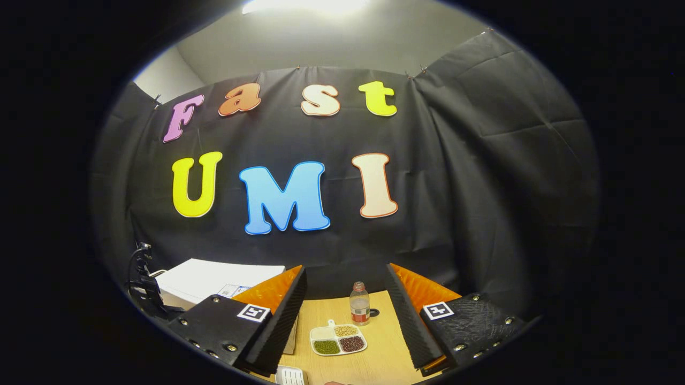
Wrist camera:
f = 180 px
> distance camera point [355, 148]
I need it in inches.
It's roughly 27.7 in from the lens.
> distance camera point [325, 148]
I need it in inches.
It's roughly 26.7 in from the lens.
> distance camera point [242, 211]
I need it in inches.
It's roughly 23.1 in from the lens.
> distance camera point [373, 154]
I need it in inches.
It's roughly 28.0 in from the lens.
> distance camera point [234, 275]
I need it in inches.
It's roughly 14.6 in from the lens.
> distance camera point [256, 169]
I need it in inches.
It's roughly 24.1 in from the lens.
